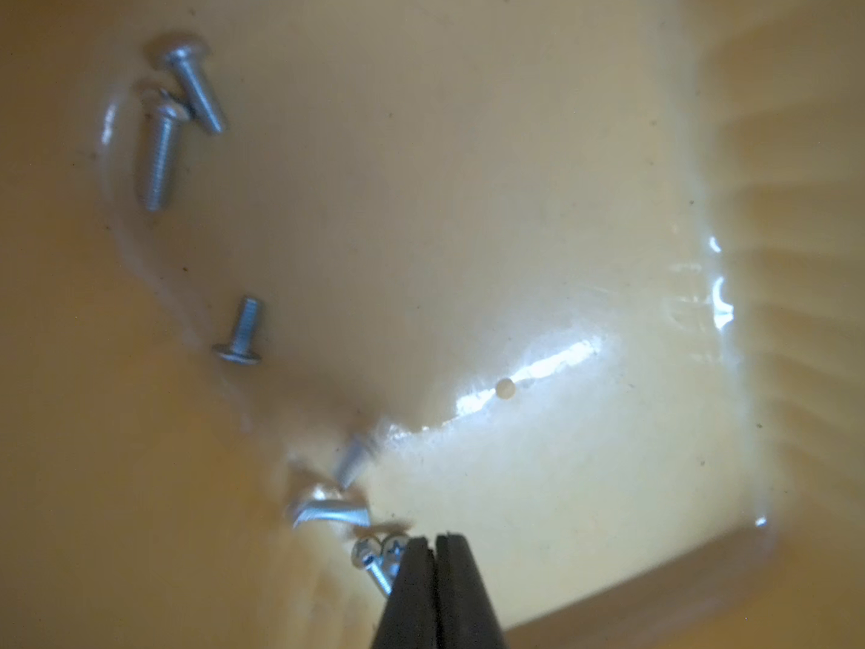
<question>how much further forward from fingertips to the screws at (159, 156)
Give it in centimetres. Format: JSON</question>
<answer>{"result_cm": 3.7}</answer>
